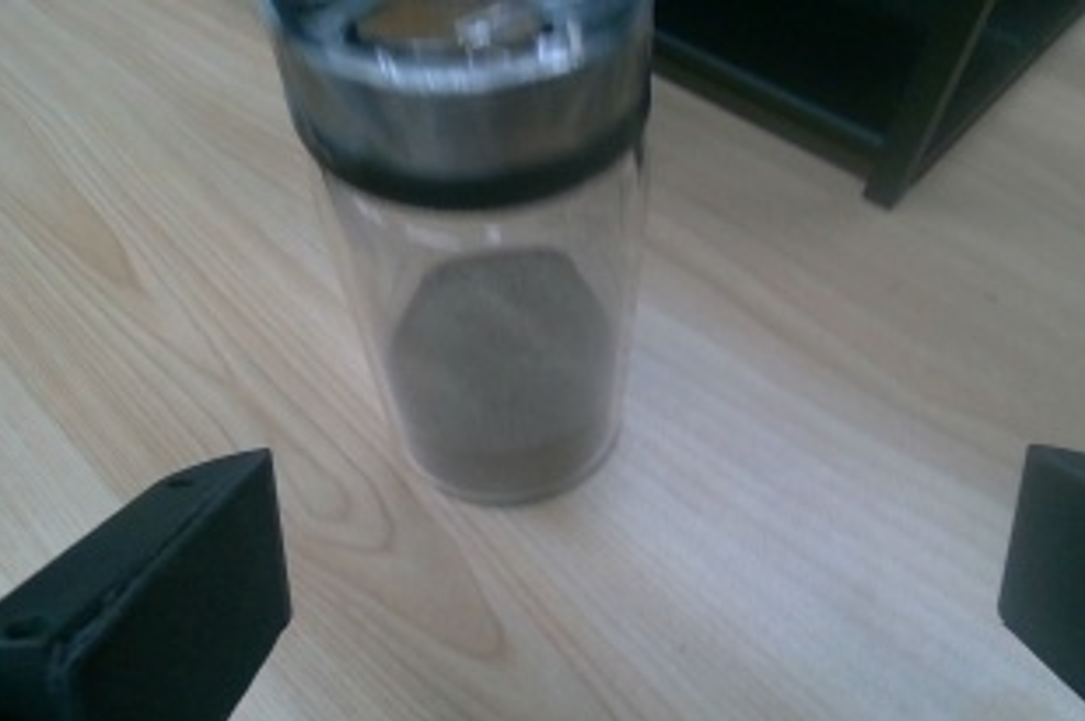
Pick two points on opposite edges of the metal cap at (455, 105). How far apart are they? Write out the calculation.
True size: about 5.7 cm
Edge pixels: (292, 105), (645, 105)
Size in the image = 645 - 292 = 353 px
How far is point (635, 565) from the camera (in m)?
0.18
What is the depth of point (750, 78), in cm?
28.3
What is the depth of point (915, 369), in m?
0.22
